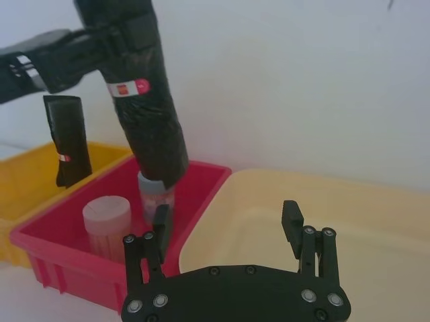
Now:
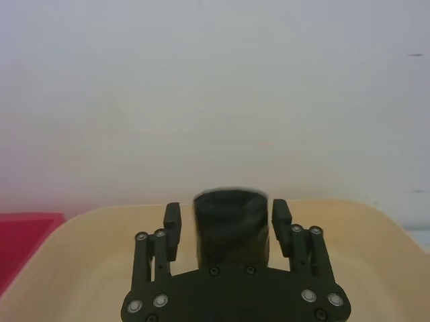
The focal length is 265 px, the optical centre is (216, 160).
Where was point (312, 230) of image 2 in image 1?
on the gripper
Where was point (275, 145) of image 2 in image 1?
[413, 149]
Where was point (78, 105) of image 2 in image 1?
[262, 94]
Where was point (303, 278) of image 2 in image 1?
on the gripper
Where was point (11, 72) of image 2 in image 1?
[227, 67]
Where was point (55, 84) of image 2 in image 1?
[252, 77]
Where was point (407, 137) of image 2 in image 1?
out of view
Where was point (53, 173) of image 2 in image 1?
[225, 141]
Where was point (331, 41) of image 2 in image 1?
out of view
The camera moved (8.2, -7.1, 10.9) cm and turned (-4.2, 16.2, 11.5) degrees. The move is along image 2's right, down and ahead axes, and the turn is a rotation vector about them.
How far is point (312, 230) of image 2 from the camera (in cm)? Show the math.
Match in image 1: it moves with the camera, so can't triangulate
Depth ~ 14.9 cm
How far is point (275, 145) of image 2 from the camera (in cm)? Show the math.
Match in image 1: (413, 149)
Lens distortion: small
Corrected for the turn = (413, 149) rotated by (4.2, -16.2, -11.5) degrees = (310, 105)
Shift in y = 105 - 145 = -40 px
Pixels from centre = 105 - 160 = -55 px
Depth = (focal length * move down - pixels from centre * move ahead) / shift = (265 * (-7.1) - (-55) * 10.9) / (-40) = (-1881.5 - (-599.5)) / (-40) = -1282 / (-40) = 32.0 cm
